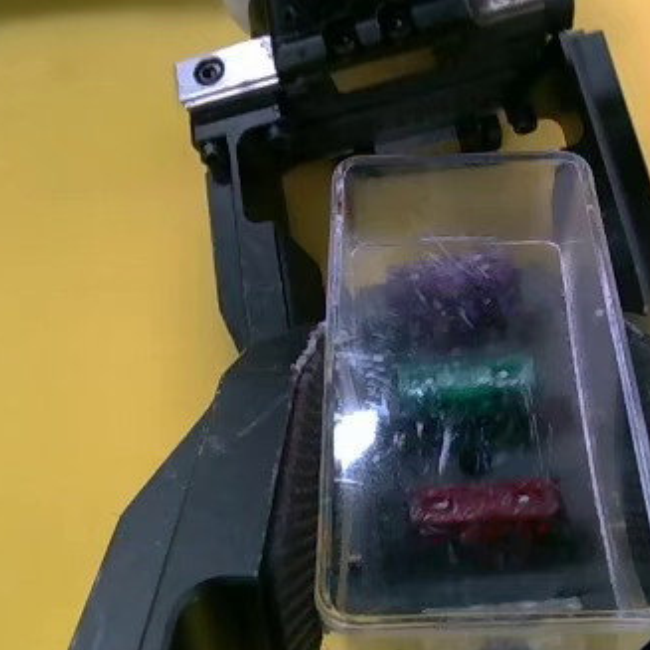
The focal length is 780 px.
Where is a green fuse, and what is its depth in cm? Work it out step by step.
Location: (452, 388)
Edges: (399, 394), (535, 381)
Apparent size = √((535 − 399)² + (394 − 381)²) = 137 px
True size ≈ 1.7 cm
Distance = focal length × true size ÷ apparent size = 780 × 1.7 ÷ 137 = 9.7 cm
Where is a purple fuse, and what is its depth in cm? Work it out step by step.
Location: (448, 299)
Edges: (388, 305), (519, 296)
Apparent size = √((519 − 388)² + (305 − 296)²) = 131 px
True size ≈ 1.8 cm
Distance = focal length × true size ÷ apparent size = 780 × 1.8 ÷ 131 = 10.7 cm
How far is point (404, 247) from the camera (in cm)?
11.4
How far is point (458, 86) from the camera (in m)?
0.146
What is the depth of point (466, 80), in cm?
14.5
